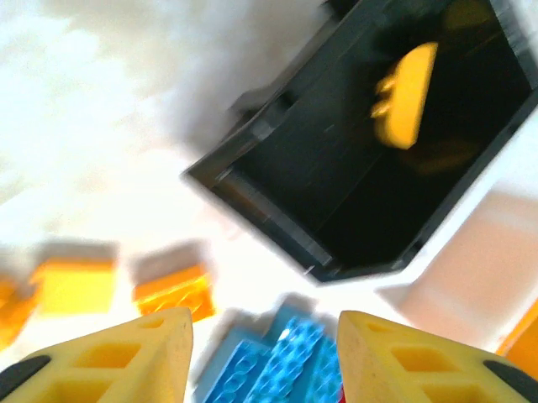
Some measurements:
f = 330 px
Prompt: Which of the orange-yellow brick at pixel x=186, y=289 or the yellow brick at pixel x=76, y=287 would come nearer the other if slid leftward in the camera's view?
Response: the orange-yellow brick

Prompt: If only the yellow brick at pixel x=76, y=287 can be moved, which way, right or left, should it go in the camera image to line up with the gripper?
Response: right

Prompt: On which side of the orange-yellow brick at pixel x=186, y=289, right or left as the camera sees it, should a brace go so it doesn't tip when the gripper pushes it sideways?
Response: left

